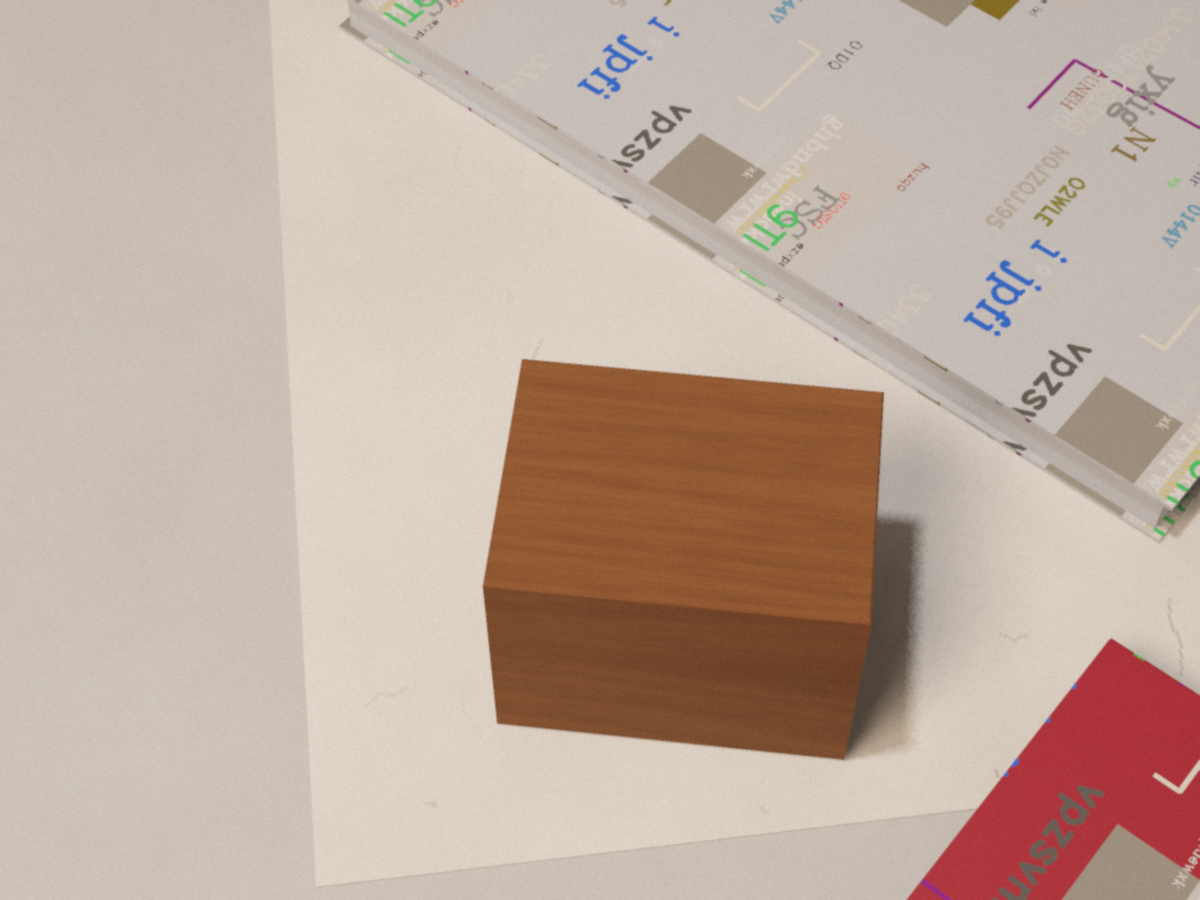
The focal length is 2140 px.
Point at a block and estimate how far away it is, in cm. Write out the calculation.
Location: (684, 557)
Edge pixels: (491, 537), (873, 577)
Size in pixels = sqrt((873 - 491)^2 + (577 - 537)^2) = 384 px
Actual size: about 5.7 cm
Distance = focal length * actual size / size in pixels = 2140 * 5.7 / 384 = 31.8 cm
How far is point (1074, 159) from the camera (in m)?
0.403
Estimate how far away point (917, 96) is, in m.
0.412
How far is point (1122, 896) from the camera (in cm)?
31.9
